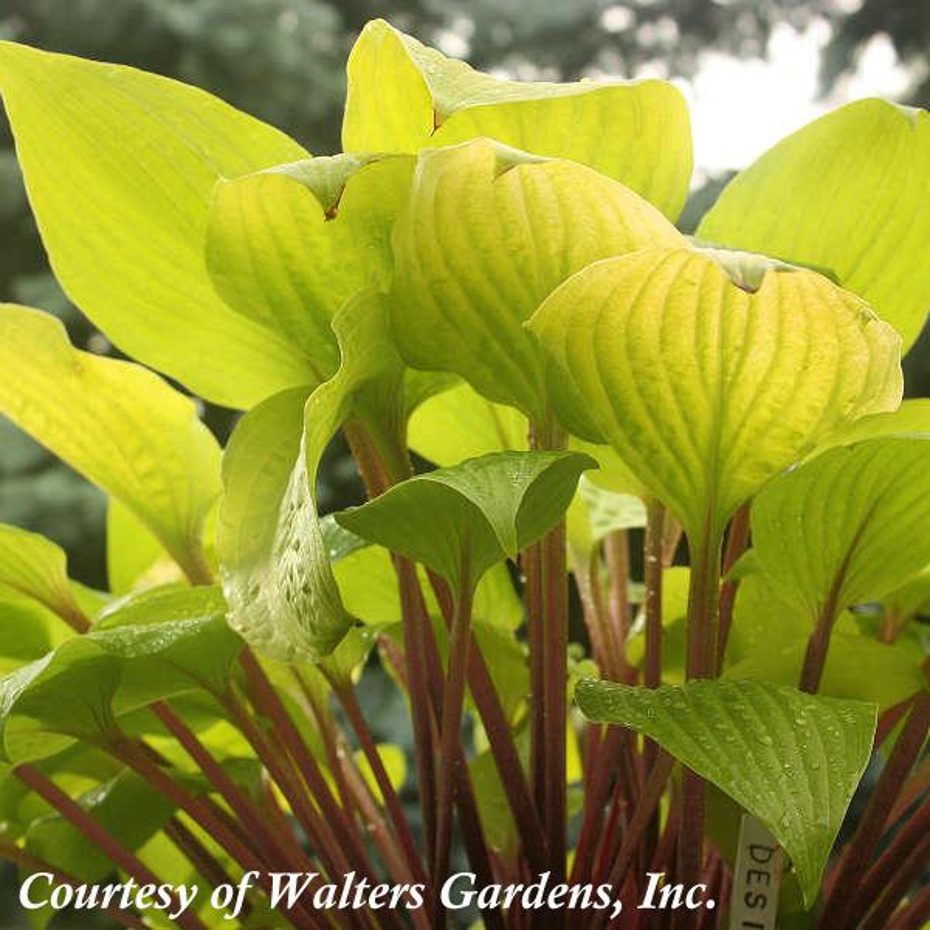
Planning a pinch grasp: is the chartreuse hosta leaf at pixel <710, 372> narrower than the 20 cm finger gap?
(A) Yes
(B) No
(A) Yes
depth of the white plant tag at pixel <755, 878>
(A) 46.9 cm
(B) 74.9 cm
(B) 74.9 cm
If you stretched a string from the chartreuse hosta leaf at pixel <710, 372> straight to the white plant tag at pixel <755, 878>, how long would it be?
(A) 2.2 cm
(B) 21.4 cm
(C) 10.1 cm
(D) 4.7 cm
(B) 21.4 cm
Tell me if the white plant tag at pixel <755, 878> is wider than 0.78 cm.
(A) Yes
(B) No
(A) Yes
